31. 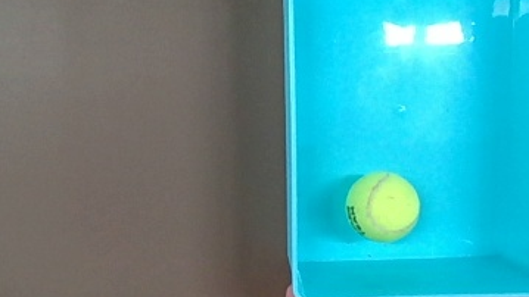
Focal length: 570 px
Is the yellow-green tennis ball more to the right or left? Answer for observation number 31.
Right.

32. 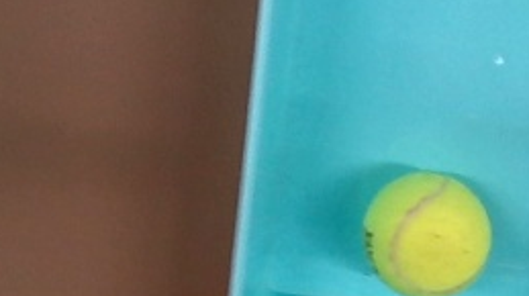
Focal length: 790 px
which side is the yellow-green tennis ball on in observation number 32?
Right.

